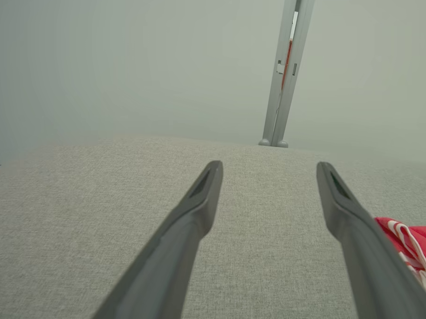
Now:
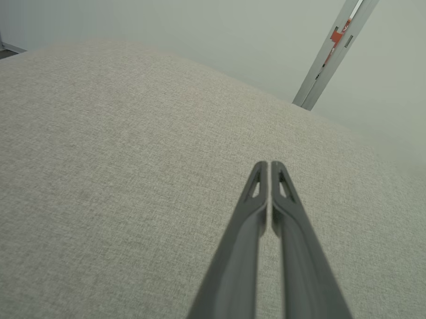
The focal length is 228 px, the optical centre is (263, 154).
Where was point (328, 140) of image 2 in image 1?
[292, 175]
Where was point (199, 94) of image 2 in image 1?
[152, 172]
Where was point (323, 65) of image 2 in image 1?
[279, 98]
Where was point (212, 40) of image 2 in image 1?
[170, 105]
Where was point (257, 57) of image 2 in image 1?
[216, 108]
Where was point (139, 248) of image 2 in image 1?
out of view
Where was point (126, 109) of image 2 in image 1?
[75, 215]
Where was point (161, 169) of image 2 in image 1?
[112, 271]
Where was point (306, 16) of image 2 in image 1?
[248, 60]
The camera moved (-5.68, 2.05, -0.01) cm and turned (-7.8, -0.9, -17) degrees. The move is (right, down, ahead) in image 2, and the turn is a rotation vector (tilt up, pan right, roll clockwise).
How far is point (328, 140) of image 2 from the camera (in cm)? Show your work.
In image 1: (292, 175)
Lens distortion: small
Corrected for the turn = (292, 175) rotated by (7.8, 0.9, 17) degrees = (293, 152)
Disparity in x = 293 - 328 = -35 px
Pixels from centre = 293 - 263 = 30 px
Depth = (focal length * move right - pixels from centre * move ahead) / disparity = (228 * (-5.68) - 30 * (-0.01)) / (-35) = (-1295.04 - (-0.3)) / (-35) = -1294.74 / (-35) = 37.0 cm
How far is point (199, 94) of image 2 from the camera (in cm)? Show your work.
In image 1: (152, 172)
Lens distortion: small
Corrected for the turn = (152, 172) rotated by (7.8, 0.9, 17) degrees = (160, 109)
Disparity in x = 160 - 199 = -39 px
Pixels from centre = 160 - 263 = -103 px
Depth = (focal length * move right - pixels from centre * move ahead) / disparity = (228 * (-5.68) - (-103) * (-0.01)) / (-39) = (-1295.04 - 1.03) / (-39) = -1296.07 / (-39) = 33.2 cm
